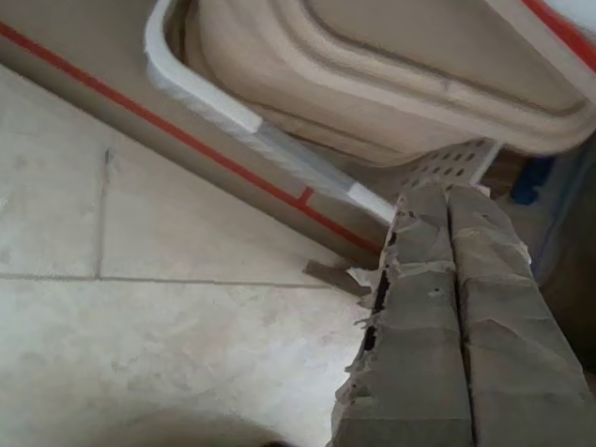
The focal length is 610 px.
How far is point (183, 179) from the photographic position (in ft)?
1.863

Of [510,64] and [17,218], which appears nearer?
[510,64]

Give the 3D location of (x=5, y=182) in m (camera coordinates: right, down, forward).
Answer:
(-0.269, -0.037, 0.619)

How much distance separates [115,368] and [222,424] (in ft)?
0.450

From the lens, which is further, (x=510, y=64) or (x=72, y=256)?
(x=72, y=256)

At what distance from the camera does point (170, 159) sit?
57.8 centimetres

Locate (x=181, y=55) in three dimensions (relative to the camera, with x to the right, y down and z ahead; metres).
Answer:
(-0.074, -0.108, 0.418)

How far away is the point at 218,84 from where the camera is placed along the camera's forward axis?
16.93 inches

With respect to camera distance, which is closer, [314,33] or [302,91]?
[314,33]

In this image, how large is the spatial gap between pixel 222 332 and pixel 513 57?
18.98 inches

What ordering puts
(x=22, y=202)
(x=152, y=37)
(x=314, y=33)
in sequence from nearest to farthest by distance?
(x=314, y=33), (x=152, y=37), (x=22, y=202)

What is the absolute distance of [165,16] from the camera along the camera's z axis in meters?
0.385

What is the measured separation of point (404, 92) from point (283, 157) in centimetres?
13.4

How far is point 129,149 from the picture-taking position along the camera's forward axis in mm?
546

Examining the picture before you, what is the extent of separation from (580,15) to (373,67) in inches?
5.29

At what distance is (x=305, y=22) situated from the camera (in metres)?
0.292

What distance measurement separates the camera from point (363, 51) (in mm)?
300

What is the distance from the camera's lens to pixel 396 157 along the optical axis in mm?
519

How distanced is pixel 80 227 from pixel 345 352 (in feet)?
1.092

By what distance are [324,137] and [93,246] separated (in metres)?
0.294

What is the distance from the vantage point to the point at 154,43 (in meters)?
0.382

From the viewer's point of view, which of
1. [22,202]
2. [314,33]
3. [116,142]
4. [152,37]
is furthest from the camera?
[22,202]

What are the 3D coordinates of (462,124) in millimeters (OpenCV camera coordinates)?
(90, -54, 327)
